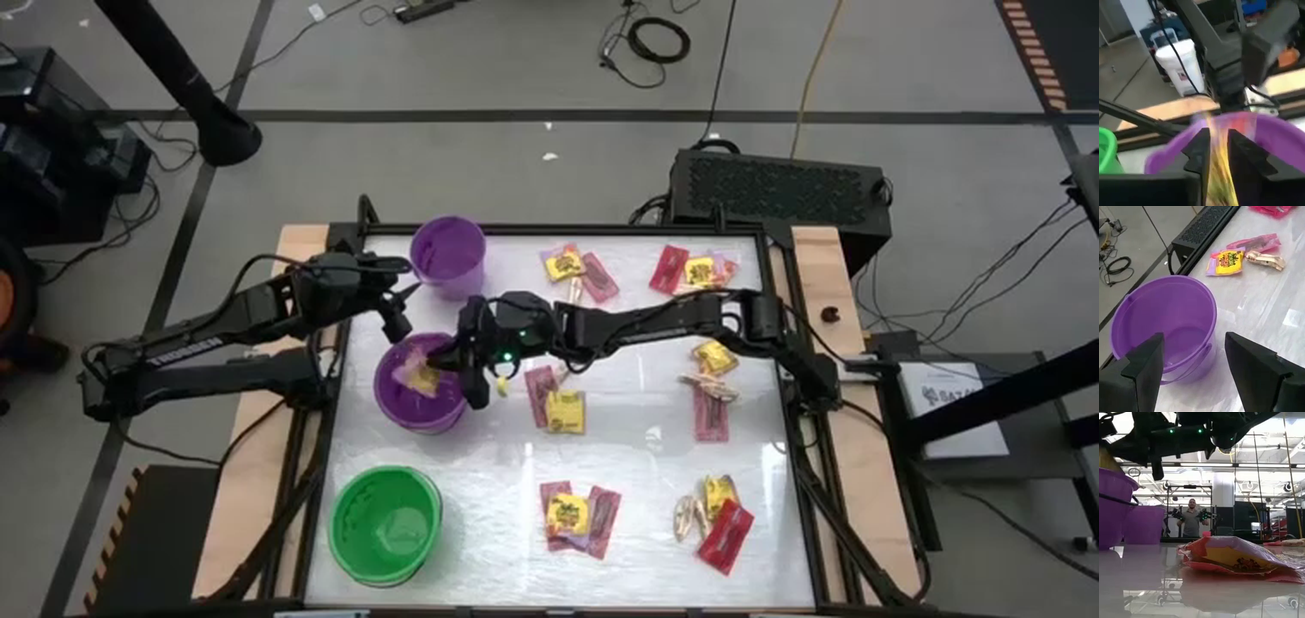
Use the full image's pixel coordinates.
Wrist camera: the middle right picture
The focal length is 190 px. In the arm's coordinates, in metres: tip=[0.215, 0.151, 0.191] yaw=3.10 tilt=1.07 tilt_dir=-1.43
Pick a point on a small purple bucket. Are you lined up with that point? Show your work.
Small purple bucket: at (1164, 321)
Spot straight below the gripper: (1231, 411)
Offset right in the picture ≈ -0.088 m
Offset up in the picture ≈ 0.141 m
Picture right, in the arm's axes = (cos(yaw), sin(yaw)) = (cos(3.10), sin(3.10)) = (-0.999, 0.042)
Picture up, in the arm's axes = (-sin(yaw), cos(yaw)) = (-0.042, -0.999)
Move = offset right × picture right + offset up × picture up = -0.088 × (-0.999, 0.042) + 0.141 × (-0.042, -0.999) = (0.082, -0.145) m
Target = tip + move = (0.215, 0.151) + (0.082, -0.145) = (0.297, 0.006) m
Length of the move = √(0.082² + (-0.145)²) = 0.167 m
Lined up (within 0.02 m)? 0.167 ≥ 0.02, so no
